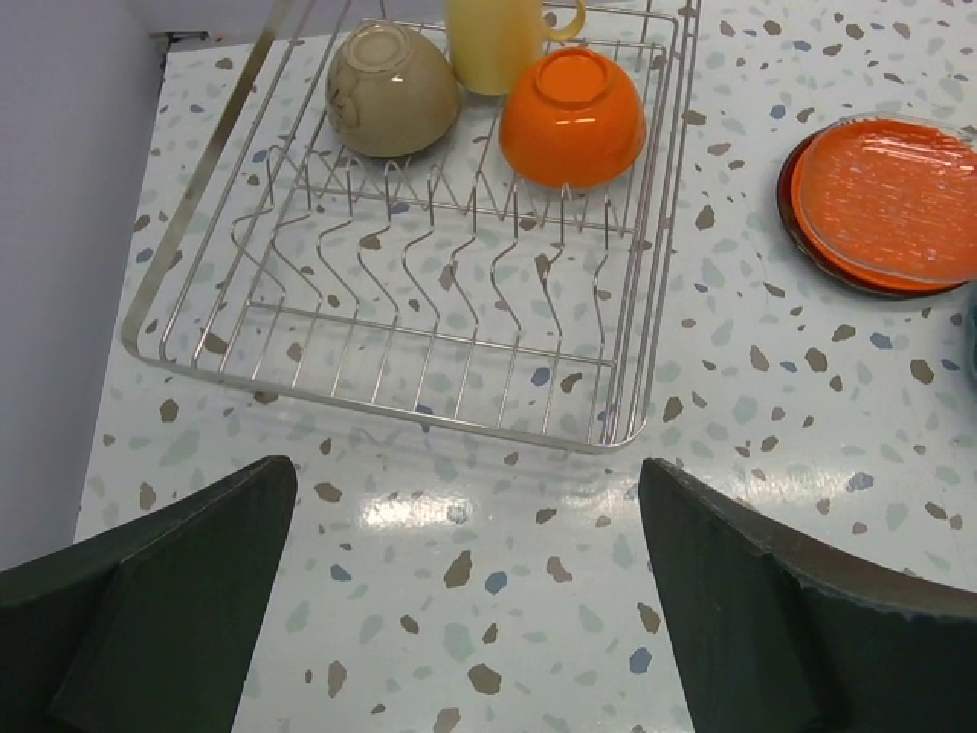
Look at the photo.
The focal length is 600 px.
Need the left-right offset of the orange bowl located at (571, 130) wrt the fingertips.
6.3 cm to the right
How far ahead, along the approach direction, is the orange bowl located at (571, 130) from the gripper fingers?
32.9 cm
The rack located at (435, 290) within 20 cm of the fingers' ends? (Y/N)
N
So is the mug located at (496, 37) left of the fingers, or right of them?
Right
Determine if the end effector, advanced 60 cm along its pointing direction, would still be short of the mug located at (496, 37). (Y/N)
N
